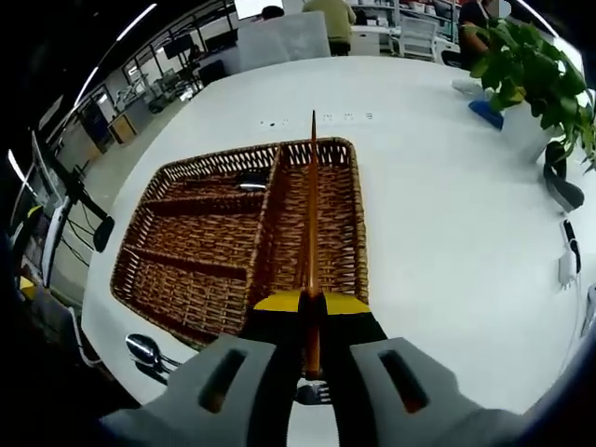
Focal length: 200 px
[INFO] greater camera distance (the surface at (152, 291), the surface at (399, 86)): The surface at (399, 86).
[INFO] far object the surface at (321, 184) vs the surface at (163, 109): The surface at (163, 109).
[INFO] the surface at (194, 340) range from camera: 12.8 centimetres.
